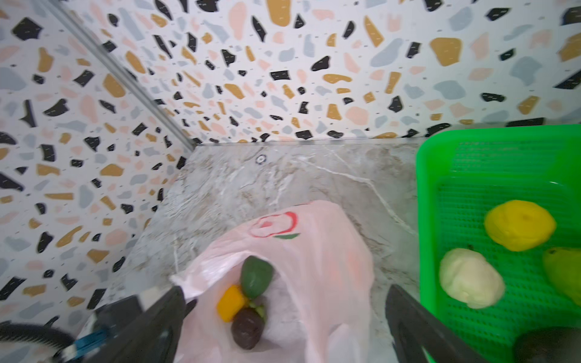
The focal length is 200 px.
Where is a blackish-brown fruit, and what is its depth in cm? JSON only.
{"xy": [248, 328], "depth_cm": 36.5}
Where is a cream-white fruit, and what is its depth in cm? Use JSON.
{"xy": [470, 278], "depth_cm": 27.6}
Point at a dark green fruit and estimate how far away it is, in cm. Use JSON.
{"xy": [256, 277], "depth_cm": 40.7}
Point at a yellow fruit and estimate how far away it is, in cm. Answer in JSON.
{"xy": [519, 224], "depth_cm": 29.4}
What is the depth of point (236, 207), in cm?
59.4
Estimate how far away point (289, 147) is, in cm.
65.6
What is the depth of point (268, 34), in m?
0.444
